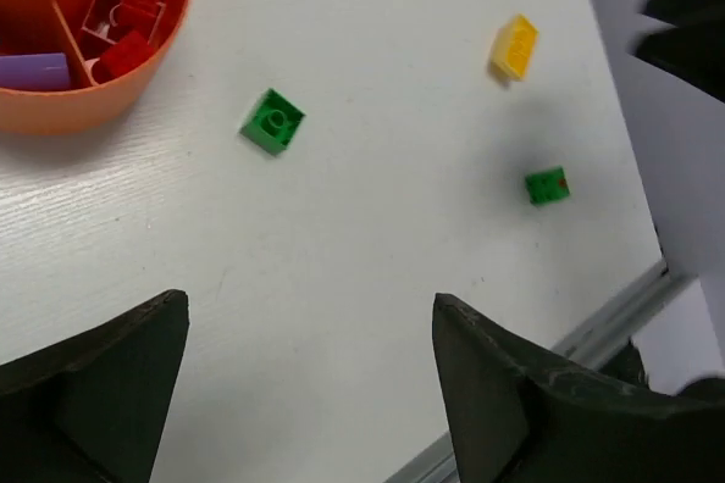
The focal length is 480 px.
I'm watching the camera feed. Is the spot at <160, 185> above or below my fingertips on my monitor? Above.
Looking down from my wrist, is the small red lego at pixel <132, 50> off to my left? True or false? True.
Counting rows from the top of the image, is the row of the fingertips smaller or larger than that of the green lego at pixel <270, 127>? Larger.
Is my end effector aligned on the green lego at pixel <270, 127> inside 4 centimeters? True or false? False.
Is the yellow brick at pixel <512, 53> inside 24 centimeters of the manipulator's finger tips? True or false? False.
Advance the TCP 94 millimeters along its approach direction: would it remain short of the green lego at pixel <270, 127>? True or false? True.
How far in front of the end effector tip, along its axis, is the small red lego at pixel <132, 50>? 14.2 centimeters.
